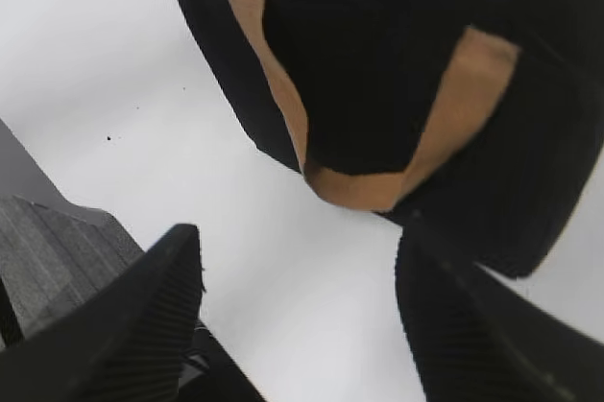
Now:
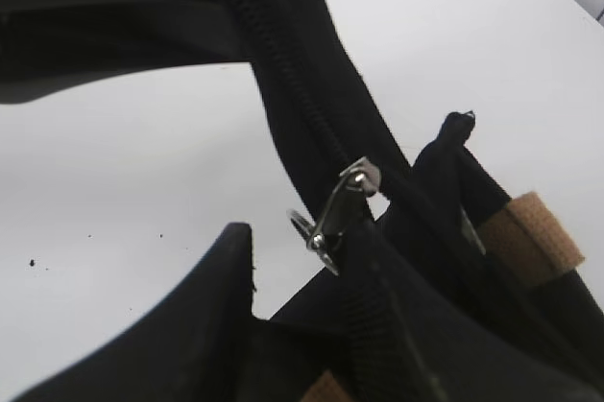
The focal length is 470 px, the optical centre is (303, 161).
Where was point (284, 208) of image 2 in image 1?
hidden
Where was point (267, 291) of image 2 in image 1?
hidden
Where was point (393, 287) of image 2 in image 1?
on the gripper
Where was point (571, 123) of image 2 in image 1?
out of view
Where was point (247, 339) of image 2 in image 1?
on the gripper
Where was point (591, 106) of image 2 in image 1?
out of view
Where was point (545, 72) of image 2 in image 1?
out of view
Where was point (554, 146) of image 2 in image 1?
out of view
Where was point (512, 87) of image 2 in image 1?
out of view
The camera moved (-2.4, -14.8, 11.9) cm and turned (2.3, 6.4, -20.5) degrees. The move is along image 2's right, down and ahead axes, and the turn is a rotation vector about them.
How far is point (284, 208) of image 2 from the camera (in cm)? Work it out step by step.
Match in image 1: hidden, so can't triangulate
Depth ≈ 35.3 cm
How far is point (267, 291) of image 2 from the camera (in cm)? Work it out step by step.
Match in image 1: hidden, so can't triangulate
Depth ≈ 32.7 cm
